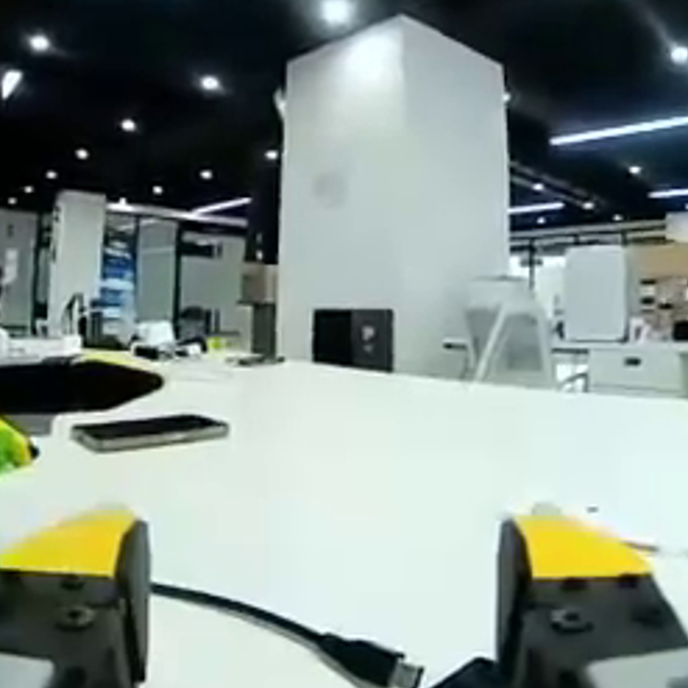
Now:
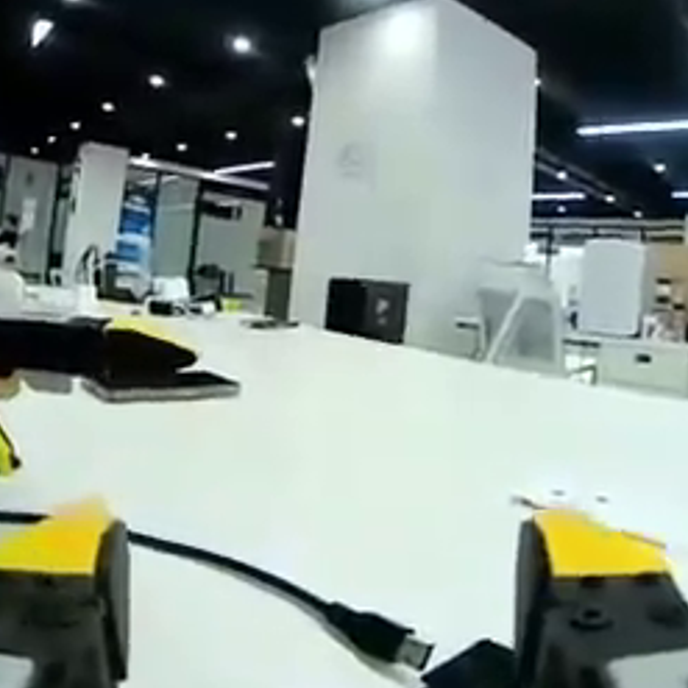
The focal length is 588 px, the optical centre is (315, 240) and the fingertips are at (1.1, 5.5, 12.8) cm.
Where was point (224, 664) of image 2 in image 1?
out of view
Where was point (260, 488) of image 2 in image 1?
[252, 527]
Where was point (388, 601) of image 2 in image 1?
[379, 629]
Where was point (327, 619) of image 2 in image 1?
[321, 649]
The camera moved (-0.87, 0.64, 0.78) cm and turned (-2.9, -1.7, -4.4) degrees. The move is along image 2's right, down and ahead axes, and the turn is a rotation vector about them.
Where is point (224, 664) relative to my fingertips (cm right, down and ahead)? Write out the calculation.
Match in image 1: out of view, so can't triangulate
Depth ≈ 17.0 cm
Right of the camera ≈ -3.3 cm
Down from the camera ≈ 15.3 cm
From the fingertips = (right, down, depth) - fingertips = (-3.3, 15.3, 17.0) - (1.1, 5.5, 12.8) = (-4.4, 9.8, 4.2) cm
Would closing now pinch that exact spot? no
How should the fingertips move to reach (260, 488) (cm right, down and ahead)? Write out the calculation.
Match in image 1: (252, 527)
Lens distortion: too large to triangulate
Depth ≈ 35.4 cm
Right of the camera ≈ -3.5 cm
Down from the camera ≈ 16.0 cm
From the fingertips = (right, down, depth) - fingertips = (-3.5, 16.0, 35.4) - (1.1, 5.5, 12.8) = (-4.6, 10.5, 22.6) cm
Would closing now pinch that exact spot? no
